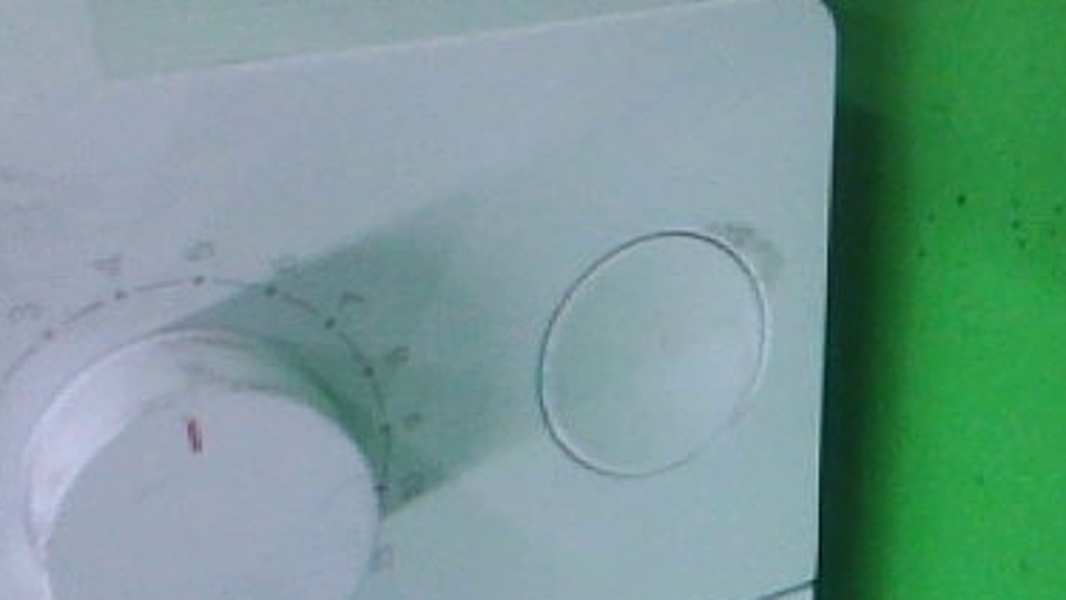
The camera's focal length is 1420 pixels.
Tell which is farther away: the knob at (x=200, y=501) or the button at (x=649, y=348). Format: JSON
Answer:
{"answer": "button"}
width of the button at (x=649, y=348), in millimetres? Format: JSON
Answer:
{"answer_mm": 35}
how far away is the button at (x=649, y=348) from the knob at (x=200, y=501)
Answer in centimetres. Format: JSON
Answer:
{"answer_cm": 6.4}
